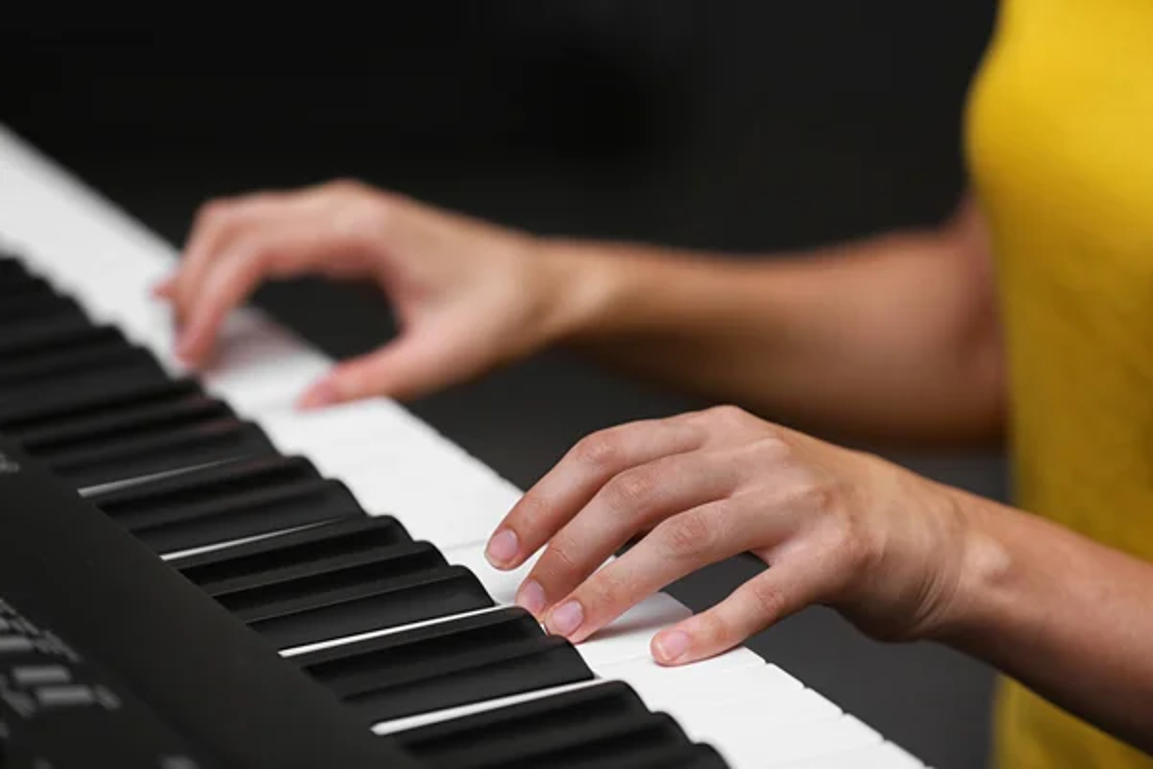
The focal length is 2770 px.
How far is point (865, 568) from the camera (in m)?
0.850
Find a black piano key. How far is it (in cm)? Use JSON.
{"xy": [446, 666], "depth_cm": 81.2}
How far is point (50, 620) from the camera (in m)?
0.826
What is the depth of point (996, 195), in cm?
106.8
